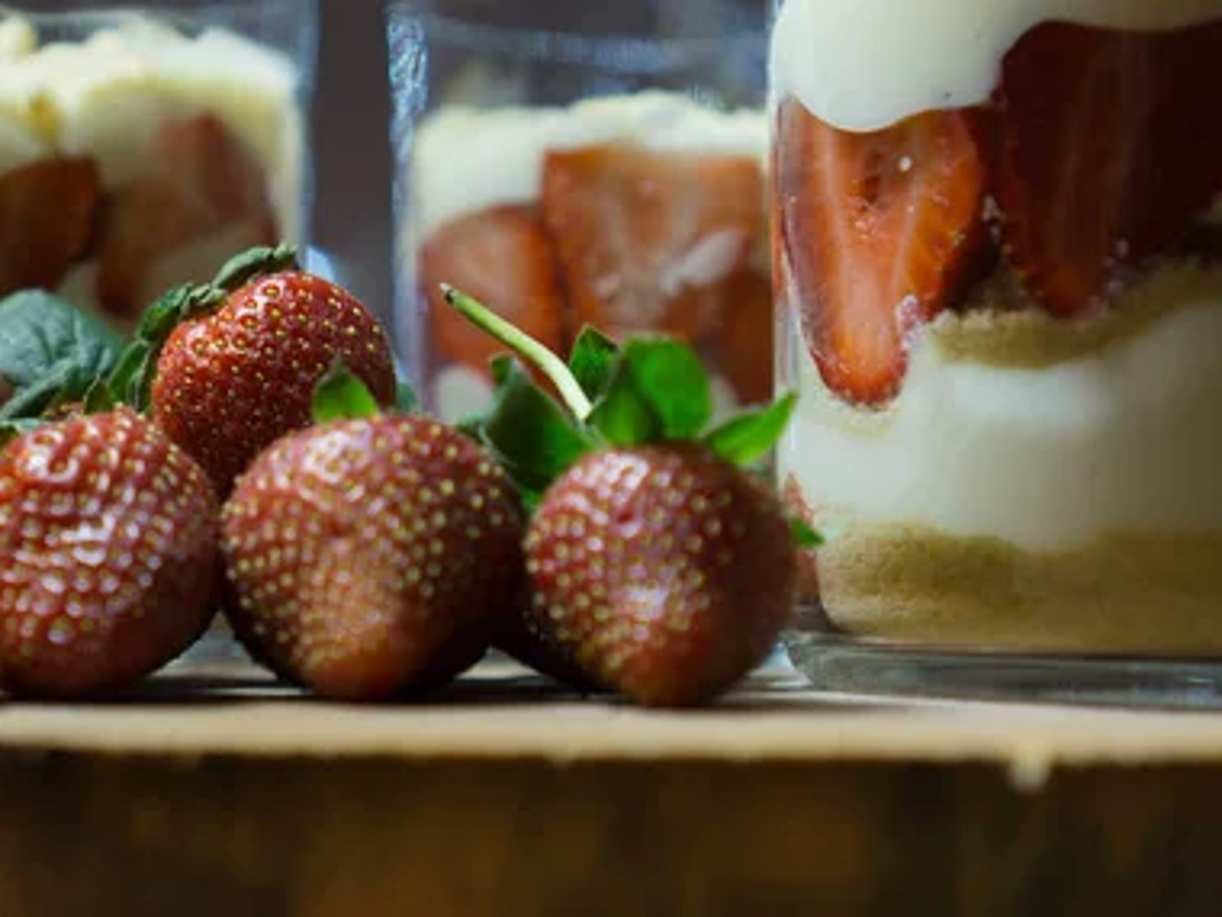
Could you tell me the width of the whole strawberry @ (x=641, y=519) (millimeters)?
32 millimeters
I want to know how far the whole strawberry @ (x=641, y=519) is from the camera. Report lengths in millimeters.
352 millimeters
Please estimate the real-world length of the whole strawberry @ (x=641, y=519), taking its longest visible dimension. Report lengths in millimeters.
51 millimeters
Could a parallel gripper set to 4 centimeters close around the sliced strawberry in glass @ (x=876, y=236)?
yep
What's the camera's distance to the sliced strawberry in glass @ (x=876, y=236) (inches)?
15 inches
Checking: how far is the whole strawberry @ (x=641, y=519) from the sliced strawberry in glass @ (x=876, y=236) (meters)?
0.05 meters
